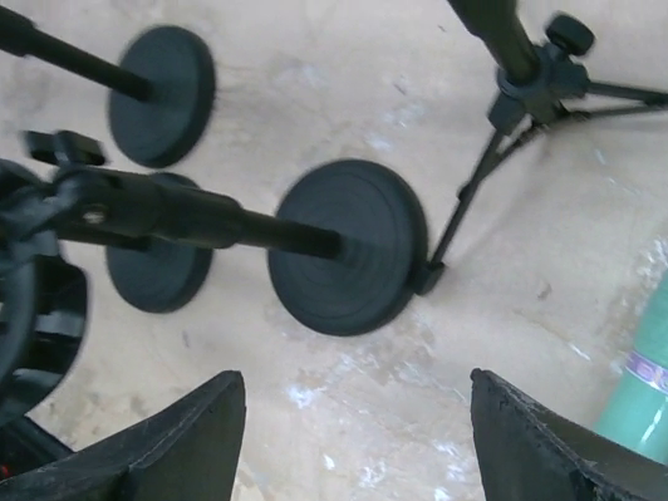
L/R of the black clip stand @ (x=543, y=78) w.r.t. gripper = right
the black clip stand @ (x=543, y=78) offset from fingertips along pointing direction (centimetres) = 13.5
